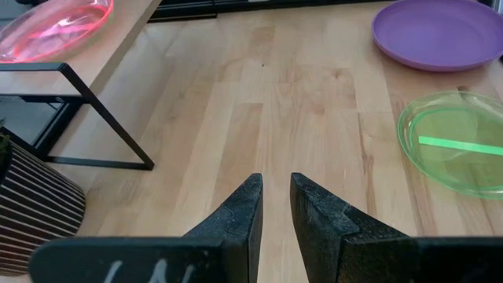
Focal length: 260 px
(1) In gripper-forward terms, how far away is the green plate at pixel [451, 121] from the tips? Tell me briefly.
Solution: 229 millimeters.
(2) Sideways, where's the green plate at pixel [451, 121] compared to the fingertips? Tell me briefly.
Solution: For the green plate at pixel [451, 121]: 252 millimeters to the right.
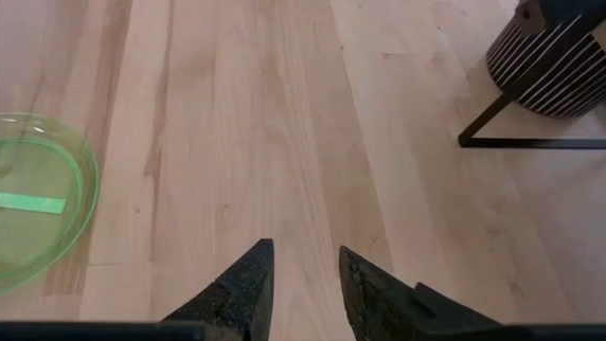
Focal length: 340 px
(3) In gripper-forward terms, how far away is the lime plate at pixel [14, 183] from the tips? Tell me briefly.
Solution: 163 millimeters.
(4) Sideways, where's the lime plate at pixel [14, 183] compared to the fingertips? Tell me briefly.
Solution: For the lime plate at pixel [14, 183]: 217 millimeters to the left.
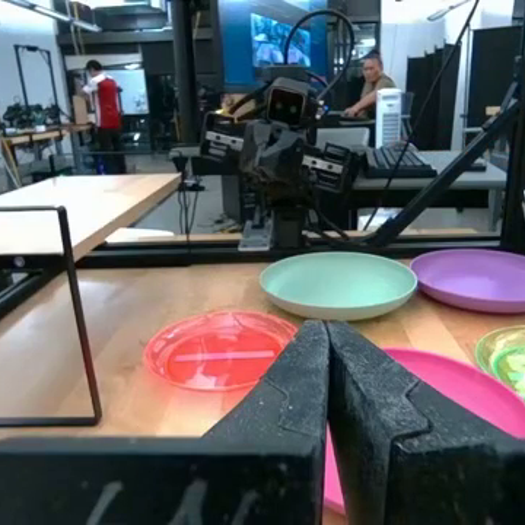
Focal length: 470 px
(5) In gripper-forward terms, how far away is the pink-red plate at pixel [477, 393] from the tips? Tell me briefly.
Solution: 228 millimeters.
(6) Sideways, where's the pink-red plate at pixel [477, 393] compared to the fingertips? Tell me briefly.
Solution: For the pink-red plate at pixel [477, 393]: 147 millimeters to the right.
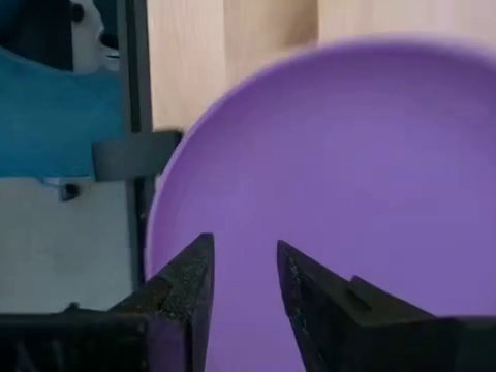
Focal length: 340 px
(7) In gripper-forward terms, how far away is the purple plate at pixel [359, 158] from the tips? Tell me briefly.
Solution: 67 millimeters.
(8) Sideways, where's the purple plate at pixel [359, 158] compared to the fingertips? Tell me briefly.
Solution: For the purple plate at pixel [359, 158]: 65 millimeters to the right.
